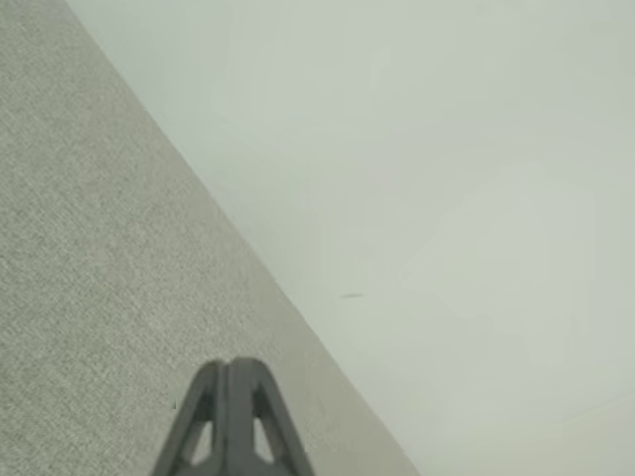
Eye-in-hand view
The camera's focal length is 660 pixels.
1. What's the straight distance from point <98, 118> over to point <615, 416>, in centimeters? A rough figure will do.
63 centimeters.
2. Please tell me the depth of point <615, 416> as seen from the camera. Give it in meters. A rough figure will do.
0.74 meters.
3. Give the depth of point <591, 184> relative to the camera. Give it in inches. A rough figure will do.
26 inches.
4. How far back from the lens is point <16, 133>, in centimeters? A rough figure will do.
30 centimeters.
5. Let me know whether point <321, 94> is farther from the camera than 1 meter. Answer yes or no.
No.
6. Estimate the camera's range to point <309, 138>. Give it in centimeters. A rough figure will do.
62 centimeters.
